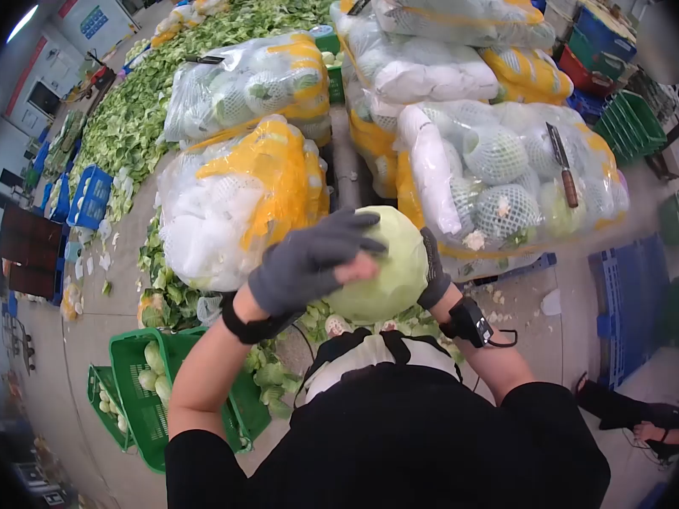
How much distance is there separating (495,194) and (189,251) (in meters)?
0.90

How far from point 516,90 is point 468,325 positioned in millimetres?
931

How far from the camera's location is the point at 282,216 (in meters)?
0.72

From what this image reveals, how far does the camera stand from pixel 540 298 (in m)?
1.23

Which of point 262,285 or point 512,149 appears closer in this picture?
point 262,285

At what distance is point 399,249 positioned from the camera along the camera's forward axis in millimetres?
261

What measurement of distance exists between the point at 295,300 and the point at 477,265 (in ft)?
3.06

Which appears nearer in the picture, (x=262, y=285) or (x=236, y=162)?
(x=262, y=285)

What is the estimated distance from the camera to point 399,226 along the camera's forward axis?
27.2 cm

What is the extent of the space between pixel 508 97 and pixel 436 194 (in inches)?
24.25

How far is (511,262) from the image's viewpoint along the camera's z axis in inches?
37.41

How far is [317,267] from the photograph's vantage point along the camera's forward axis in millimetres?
229

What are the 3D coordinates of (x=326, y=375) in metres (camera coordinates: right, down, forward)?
(-0.025, 0.222, 0.440)

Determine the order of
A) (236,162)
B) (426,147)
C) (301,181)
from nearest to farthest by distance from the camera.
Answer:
(426,147)
(236,162)
(301,181)

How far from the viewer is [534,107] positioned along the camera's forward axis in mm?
557

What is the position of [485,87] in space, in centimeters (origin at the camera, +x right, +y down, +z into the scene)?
(46.3, -53.3, 60.6)

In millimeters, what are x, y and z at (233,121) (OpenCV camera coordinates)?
(-400, -496, 829)

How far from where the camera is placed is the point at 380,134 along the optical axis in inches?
36.50

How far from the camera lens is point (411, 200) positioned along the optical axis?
0.83m

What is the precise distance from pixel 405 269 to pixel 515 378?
0.23m

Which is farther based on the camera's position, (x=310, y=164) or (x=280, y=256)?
(x=310, y=164)

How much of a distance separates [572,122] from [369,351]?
3.017 feet

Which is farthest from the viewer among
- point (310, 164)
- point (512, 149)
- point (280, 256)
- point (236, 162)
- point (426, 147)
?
point (310, 164)
